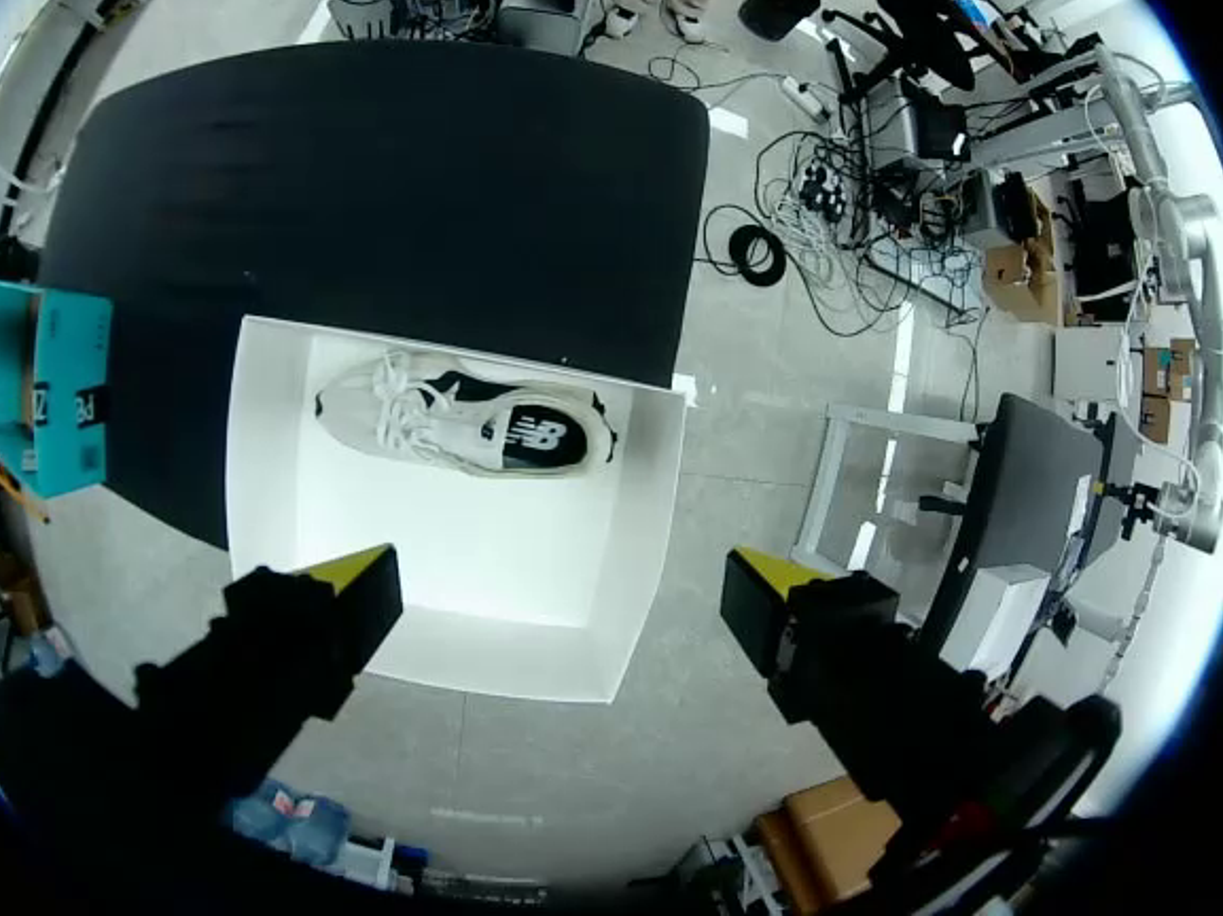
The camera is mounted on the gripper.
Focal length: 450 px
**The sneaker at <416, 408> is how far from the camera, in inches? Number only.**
15.1

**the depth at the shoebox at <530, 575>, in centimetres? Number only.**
48.1

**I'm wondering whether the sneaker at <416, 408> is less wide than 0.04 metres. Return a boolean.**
False

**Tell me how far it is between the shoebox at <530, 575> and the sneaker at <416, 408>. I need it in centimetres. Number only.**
23.7

